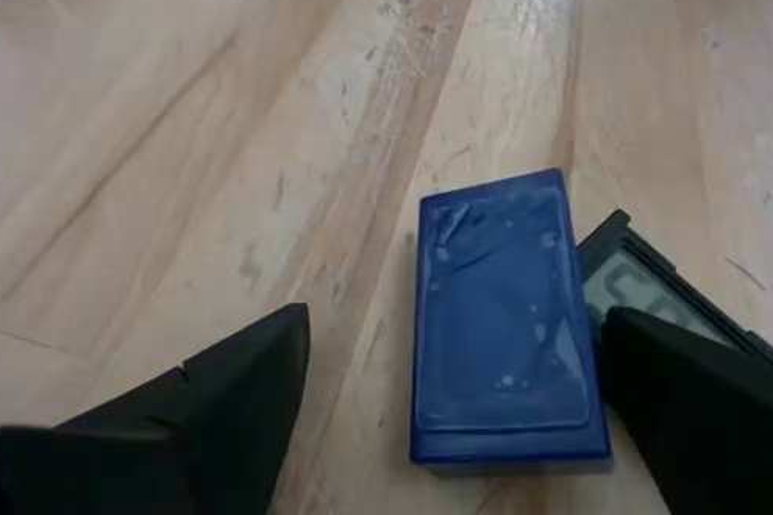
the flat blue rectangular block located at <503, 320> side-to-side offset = Right: 0.9 cm.
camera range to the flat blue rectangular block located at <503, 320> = 9.7 cm.
